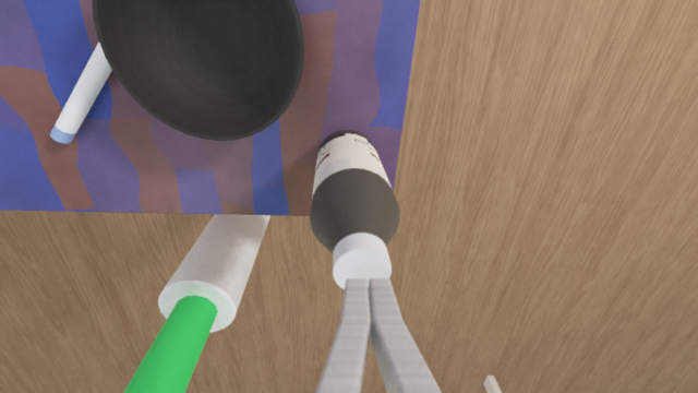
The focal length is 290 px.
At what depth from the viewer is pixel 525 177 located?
1248mm

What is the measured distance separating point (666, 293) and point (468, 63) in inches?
71.18

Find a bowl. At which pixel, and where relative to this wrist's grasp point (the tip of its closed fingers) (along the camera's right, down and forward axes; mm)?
[205, 60], offset (-128, -156, 115)

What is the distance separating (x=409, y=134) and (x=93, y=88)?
1010mm

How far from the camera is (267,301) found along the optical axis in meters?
1.50

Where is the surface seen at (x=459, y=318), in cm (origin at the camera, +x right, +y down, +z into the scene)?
(62.5, 68.6, 164.2)

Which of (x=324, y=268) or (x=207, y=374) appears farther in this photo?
(x=207, y=374)

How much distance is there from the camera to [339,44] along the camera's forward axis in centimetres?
24.7

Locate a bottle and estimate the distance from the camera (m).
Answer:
[353, 207], 0.167 m

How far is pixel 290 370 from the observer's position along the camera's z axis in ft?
5.84

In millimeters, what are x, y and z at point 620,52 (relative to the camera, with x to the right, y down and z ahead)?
(965, -511, 1036)

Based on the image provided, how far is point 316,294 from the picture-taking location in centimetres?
149.8

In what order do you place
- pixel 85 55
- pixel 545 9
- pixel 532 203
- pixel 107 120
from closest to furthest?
pixel 85 55, pixel 107 120, pixel 545 9, pixel 532 203

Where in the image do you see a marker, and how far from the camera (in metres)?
(82, 97), 0.242 metres

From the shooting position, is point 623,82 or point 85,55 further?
point 623,82

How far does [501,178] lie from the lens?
4.082 ft

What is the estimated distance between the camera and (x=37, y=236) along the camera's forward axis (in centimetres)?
125.3

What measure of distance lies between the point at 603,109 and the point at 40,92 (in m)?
1.55

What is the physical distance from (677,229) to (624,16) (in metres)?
1.12

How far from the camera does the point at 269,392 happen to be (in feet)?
6.14
